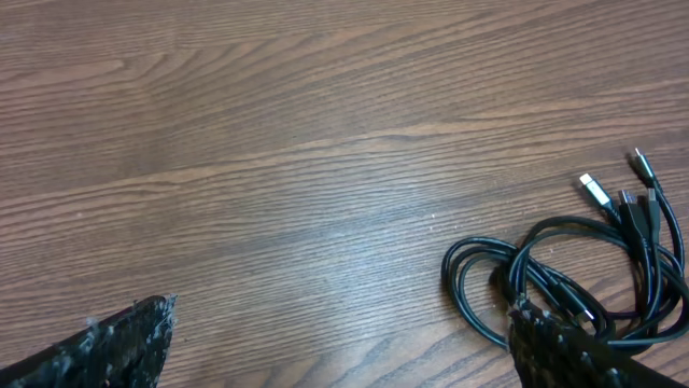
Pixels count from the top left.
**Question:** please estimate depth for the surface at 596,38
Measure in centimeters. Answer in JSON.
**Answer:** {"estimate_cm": 36.6}

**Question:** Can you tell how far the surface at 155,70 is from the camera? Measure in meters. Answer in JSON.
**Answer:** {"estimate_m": 0.316}

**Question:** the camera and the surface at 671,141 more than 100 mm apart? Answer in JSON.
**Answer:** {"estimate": true}

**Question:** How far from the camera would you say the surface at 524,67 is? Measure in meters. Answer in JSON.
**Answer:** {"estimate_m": 0.345}

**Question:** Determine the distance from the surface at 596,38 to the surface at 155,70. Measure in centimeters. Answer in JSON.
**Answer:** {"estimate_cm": 44.5}

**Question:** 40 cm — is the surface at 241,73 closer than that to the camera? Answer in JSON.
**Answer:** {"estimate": true}

